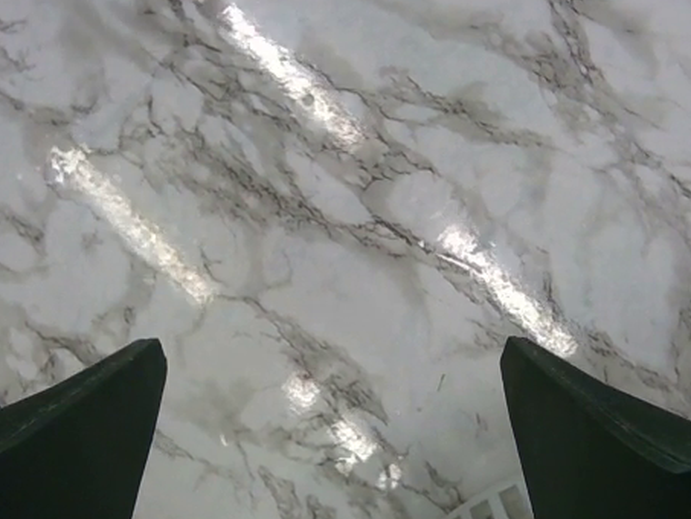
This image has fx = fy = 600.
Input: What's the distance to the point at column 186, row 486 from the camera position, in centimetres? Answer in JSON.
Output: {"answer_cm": 44.4}
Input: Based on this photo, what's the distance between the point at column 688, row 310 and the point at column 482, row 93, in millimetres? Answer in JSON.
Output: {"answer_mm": 209}
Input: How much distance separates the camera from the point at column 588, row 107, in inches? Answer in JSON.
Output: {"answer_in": 16.1}
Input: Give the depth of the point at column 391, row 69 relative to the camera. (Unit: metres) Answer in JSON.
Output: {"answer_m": 0.418}
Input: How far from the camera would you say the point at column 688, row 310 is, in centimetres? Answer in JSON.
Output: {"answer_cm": 41.1}
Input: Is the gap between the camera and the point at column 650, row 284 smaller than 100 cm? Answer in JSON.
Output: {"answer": true}
